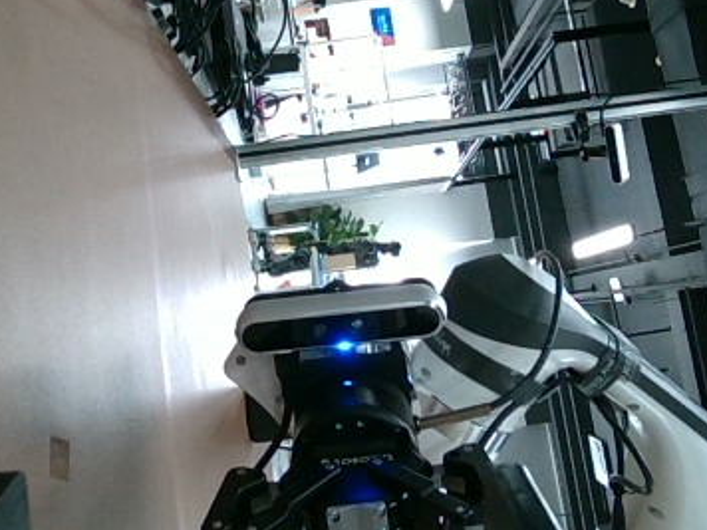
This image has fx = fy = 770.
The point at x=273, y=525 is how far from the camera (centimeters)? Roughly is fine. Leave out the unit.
44
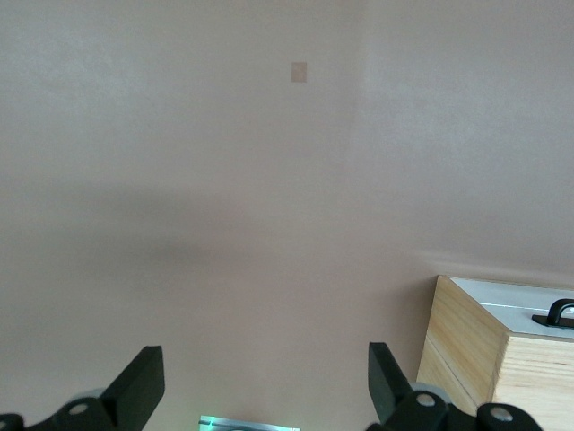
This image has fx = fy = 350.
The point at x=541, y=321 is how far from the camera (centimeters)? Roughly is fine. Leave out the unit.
44
